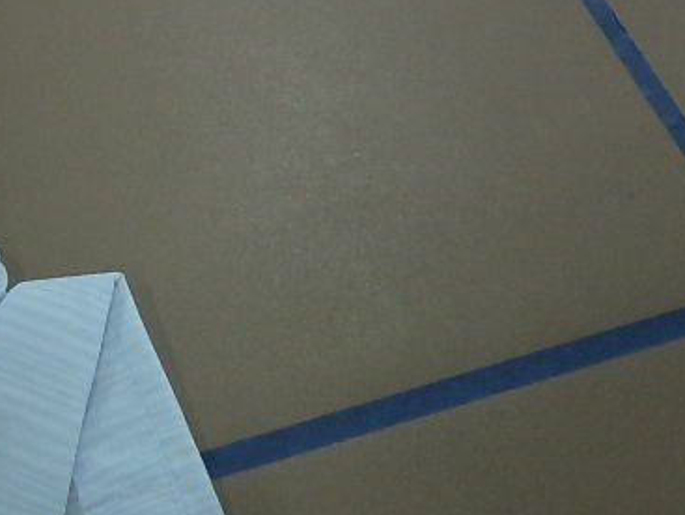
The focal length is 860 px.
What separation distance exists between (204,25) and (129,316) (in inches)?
5.61

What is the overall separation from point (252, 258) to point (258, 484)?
0.269 ft

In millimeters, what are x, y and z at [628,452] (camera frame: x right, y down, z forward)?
(92, 63, 296)

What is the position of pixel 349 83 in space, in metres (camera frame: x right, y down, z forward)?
(0.003, -0.073, 0.361)

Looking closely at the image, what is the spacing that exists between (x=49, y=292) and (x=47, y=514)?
0.252 feet

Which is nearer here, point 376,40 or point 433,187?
point 433,187

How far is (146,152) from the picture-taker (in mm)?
339

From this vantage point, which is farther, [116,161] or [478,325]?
[116,161]

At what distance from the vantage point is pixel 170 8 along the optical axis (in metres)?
0.375

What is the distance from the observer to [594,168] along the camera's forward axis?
348mm

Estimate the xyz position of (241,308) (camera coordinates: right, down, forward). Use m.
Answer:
(-0.036, 0.018, 0.310)

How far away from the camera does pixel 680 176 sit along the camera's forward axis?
349 millimetres

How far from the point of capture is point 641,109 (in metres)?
0.363

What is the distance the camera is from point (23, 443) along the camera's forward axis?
10.91 inches

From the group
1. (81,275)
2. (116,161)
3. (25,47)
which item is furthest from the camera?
(25,47)

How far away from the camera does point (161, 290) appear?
312mm

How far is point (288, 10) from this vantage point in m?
0.378

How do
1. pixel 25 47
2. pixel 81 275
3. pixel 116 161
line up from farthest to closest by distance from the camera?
pixel 25 47, pixel 116 161, pixel 81 275

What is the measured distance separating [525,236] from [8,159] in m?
0.204

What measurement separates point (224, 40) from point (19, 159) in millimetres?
102

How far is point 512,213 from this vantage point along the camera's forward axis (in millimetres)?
336

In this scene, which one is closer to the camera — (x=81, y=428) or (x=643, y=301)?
(x=81, y=428)

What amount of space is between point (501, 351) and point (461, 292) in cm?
2.5
